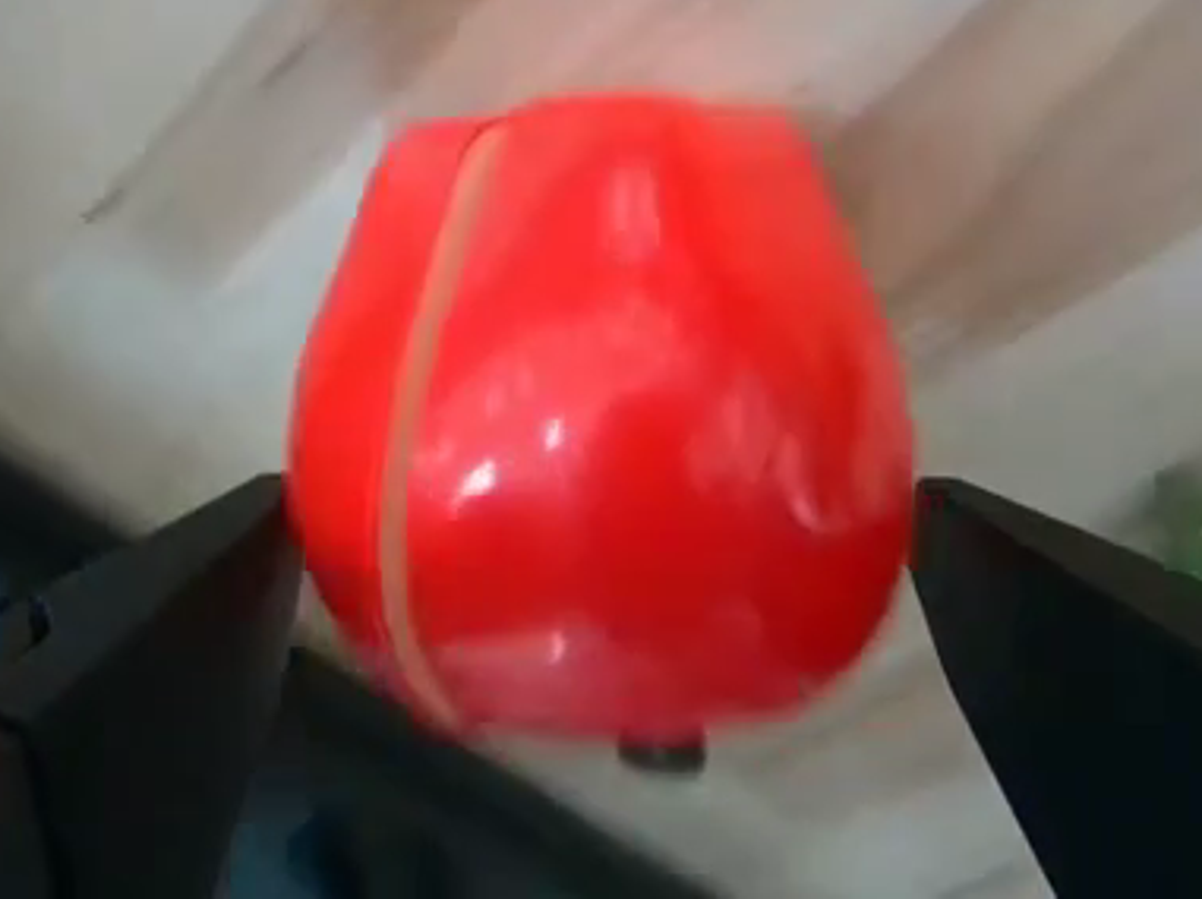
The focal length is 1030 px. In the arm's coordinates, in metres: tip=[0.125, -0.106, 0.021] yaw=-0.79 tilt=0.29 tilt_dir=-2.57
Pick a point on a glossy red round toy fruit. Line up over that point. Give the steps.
Glossy red round toy fruit: pixel (597, 408)
Going straight down, the gripper lands at: (610, 519)
Gap right in the picture ≈ -0.003 m
Gap up in the picture ≈ 0.025 m
Picture right, in the arm's axes = (cos(yaw), sin(yaw)) = (cos(-0.79), sin(-0.79)) = (0.704, -0.710)
Picture up, in the arm's axes = (-sin(yaw), cos(yaw)) = (0.710, 0.704)
Move = gap right · picture right + gap up · picture up = -0.003 · (0.704, -0.710) + 0.025 · (0.710, 0.704) = (0.016, 0.020) m
Goal = tip + move = (0.125, -0.106) + (0.016, 0.020) = (0.141, -0.086) m
Length of the move = √(0.016² + 0.020²) = 0.026 m
Lined up to begin with (within 0.02 m)? 0.026 ≥ 0.02, so no
